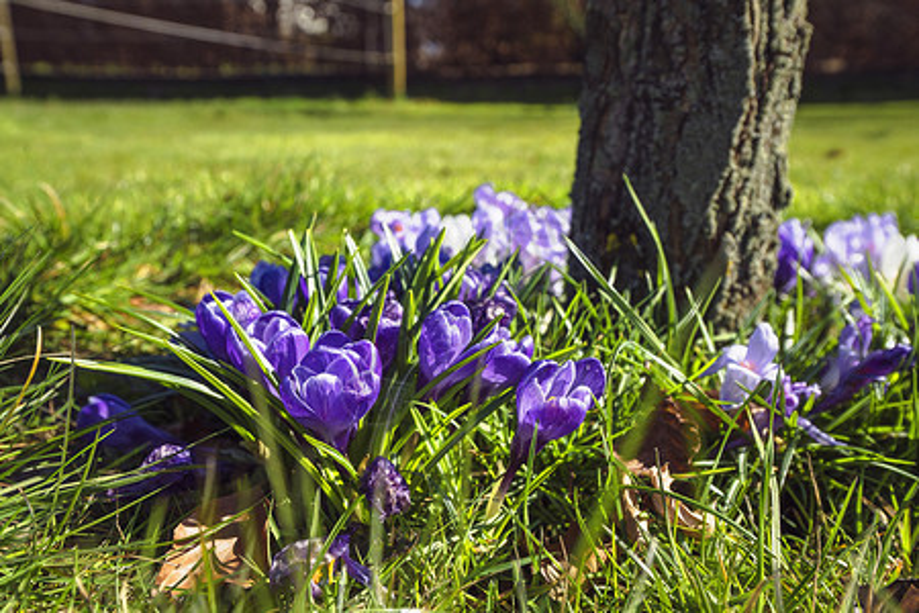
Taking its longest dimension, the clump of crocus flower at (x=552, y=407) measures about 0.09 meters.
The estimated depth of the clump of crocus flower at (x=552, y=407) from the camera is 0.60 meters.
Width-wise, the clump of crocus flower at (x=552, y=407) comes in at 0.04 meters.
